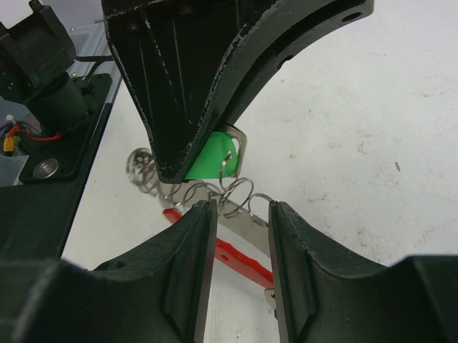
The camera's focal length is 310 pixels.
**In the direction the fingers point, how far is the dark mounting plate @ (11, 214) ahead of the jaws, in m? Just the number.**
0.099

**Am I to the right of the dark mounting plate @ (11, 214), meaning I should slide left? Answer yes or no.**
yes

